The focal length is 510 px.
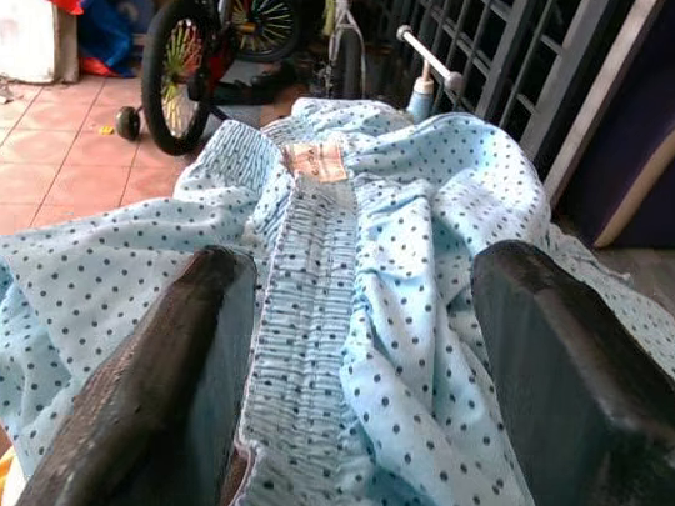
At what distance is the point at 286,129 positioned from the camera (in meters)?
0.295

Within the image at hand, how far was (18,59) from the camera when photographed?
4.847ft

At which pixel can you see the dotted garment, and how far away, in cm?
[345,223], 19.0 cm

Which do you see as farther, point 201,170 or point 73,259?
point 201,170

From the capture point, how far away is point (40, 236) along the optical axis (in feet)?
0.610

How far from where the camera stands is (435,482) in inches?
4.46

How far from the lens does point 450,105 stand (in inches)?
47.65

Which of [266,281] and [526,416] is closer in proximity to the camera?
[526,416]

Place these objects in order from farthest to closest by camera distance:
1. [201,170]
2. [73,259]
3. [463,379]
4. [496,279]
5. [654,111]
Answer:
[654,111] → [201,170] → [73,259] → [463,379] → [496,279]

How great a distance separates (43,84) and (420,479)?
1.769 metres

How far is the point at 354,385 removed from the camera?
0.131 meters

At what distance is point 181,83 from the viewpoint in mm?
1252

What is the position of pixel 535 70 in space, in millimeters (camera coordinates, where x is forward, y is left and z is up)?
(987, -389, 359)

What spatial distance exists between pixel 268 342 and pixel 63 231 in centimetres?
9.6

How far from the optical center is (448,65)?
1.221 m

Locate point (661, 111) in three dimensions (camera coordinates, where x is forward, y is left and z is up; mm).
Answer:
(990, -636, 277)

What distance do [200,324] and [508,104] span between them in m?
1.076

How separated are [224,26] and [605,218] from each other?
1.063 m
